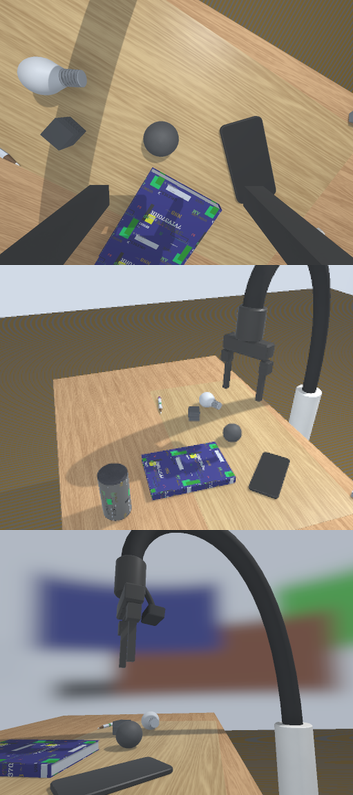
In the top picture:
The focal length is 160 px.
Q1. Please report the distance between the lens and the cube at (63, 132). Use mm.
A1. around 237 millimeters

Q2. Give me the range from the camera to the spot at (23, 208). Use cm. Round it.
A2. around 29 centimeters

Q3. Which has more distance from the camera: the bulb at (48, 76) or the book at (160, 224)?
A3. the book

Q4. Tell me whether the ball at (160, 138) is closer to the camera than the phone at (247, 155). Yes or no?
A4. yes

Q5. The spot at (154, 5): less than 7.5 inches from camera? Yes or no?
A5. no

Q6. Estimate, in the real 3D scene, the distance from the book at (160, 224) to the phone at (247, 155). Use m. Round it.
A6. around 0.20 meters

